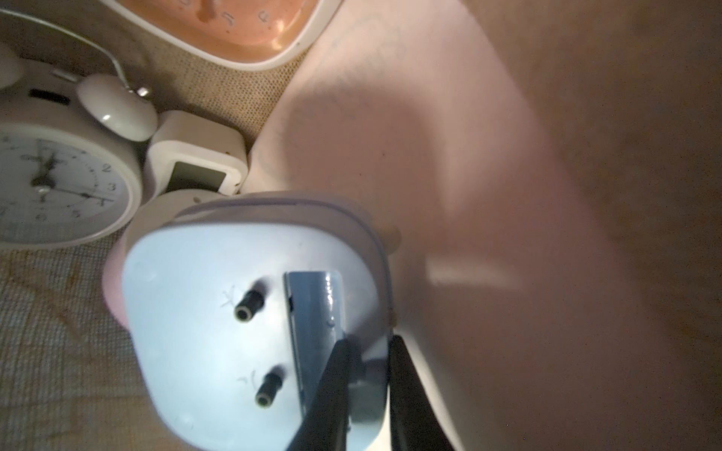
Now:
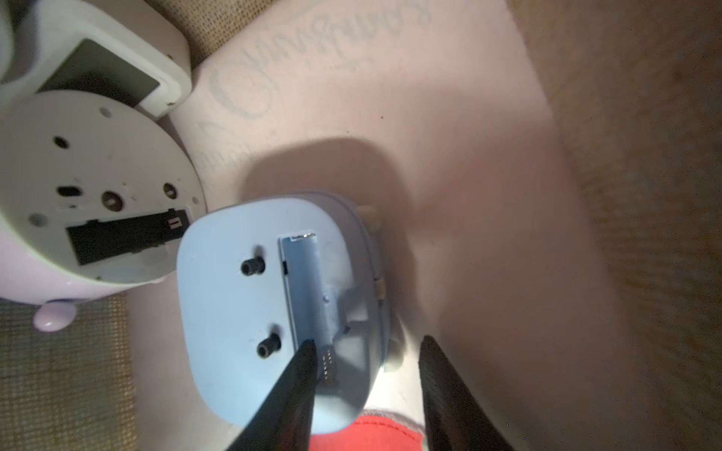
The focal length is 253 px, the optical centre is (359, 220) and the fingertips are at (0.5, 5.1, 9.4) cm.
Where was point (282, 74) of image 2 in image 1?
[302, 139]
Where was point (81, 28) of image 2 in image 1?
[172, 157]
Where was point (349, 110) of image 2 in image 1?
[357, 154]
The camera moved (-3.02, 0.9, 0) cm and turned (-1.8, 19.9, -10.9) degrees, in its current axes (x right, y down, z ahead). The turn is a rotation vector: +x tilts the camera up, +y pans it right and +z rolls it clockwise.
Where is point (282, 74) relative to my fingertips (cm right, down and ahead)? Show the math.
In image 1: (302, 139)
Lens distortion: small
Without the rotation = (302, 139) rotated by (1.8, -19.9, 10.9) degrees = (218, 98)
Disparity in x = 218 - 282 = -64 px
Pixels from centre = 218 - 359 = -141 px
Depth = (focal length × move right - pixels from centre × move ahead) / disparity = (253 × (-3.02) - (-141) × 0) / (-64) = (-764.06 - 0) / (-64) = -764.06 / (-64) = 11.9 cm
Right of the camera ≈ -3.7 cm
Down from the camera ≈ -6.4 cm
From the fingertips = (right, down, depth) - fingertips = (-3.7, -6.4, 11.9) - (0.5, 5.1, 9.4) = (-4.2, -11.5, 2.5) cm
Between the fingers? no
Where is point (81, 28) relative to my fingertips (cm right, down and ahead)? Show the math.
In image 1: (172, 157)
Lens distortion: small
Without the rotation = (172, 157) rotated by (1.8, -19.9, 10.9) degrees = (3, 58)
Disparity in x = 3 - 81 = -78 px
Pixels from centre = 3 - 359 = -356 px
Depth = (focal length × move right - pixels from centre × move ahead) / disparity = (253 × (-3.02) - (-356) × 0) / (-78) = (-764.06 - 0) / (-78) = -764.06 / (-78) = 9.8 cm
Right of the camera ≈ -10.8 cm
Down from the camera ≈ -6.9 cm
From the fingertips = (right, down, depth) - fingertips = (-10.8, -6.9, 9.8) - (0.5, 5.1, 9.4) = (-11.3, -12.0, 0.4) cm
Between the fingers? no
